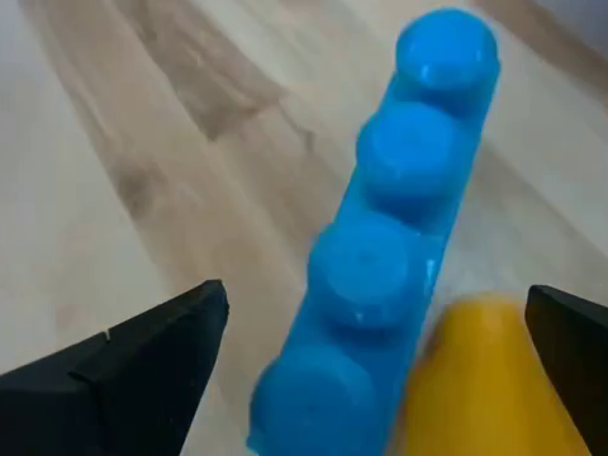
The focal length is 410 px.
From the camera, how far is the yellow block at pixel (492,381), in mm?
121 mm
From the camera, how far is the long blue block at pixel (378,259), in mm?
89 mm
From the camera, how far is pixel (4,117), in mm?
211 mm
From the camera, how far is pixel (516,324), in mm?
126 mm
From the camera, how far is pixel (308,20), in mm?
195 mm
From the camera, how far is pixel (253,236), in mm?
161 mm
